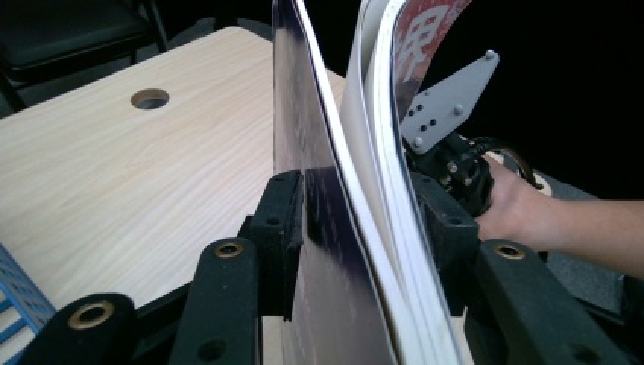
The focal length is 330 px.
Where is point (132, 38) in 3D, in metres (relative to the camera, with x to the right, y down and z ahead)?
(-0.572, -0.436, 0.990)

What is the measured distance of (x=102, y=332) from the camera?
53 millimetres

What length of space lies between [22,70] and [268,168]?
2.832ft

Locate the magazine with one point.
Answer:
[316, 143]

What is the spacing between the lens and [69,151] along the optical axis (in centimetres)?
38.2

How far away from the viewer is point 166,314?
2.61 inches

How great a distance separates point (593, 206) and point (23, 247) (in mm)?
501

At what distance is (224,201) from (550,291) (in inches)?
13.36

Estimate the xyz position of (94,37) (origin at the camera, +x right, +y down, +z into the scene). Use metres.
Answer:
(-0.644, -0.413, 0.927)

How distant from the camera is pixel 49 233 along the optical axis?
314 mm

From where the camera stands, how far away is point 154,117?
436mm

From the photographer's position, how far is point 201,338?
0.050 m

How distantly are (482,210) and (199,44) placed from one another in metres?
0.527

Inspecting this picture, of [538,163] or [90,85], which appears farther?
[538,163]

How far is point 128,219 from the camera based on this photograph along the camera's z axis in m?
0.334

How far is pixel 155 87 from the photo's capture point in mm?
476

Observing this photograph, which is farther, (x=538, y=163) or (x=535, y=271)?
(x=538, y=163)

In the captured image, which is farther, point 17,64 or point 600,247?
point 17,64
